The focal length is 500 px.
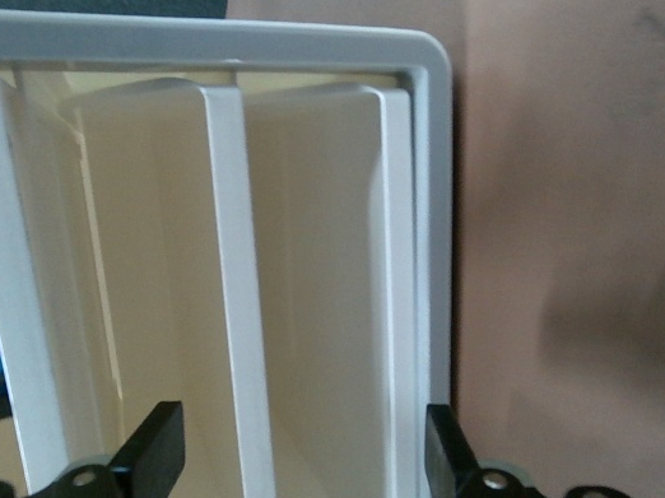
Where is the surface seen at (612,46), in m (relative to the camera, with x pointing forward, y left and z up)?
(0.133, -0.076, 0.055)

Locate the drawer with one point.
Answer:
[305, 283]

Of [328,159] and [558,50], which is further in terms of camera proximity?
[328,159]

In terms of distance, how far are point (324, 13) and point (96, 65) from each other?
18.8 cm

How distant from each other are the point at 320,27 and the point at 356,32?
0.044 feet

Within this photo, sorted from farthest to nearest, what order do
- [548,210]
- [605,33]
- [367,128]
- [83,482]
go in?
[367,128]
[548,210]
[605,33]
[83,482]

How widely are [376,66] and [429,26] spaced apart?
46 millimetres

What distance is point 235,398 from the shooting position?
0.174 meters

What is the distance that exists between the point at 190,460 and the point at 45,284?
26.2 cm

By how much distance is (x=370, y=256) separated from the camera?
0.215m

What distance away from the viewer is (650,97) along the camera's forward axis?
0.125 m

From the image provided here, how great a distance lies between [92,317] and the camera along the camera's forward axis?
24.3 centimetres

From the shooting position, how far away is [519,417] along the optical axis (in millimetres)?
180

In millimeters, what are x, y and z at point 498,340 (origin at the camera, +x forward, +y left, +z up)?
(186, -63, -35)

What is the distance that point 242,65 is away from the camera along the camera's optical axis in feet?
0.513

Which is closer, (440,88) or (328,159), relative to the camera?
(440,88)

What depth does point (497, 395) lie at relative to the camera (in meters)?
0.190

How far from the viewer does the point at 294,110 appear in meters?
0.281
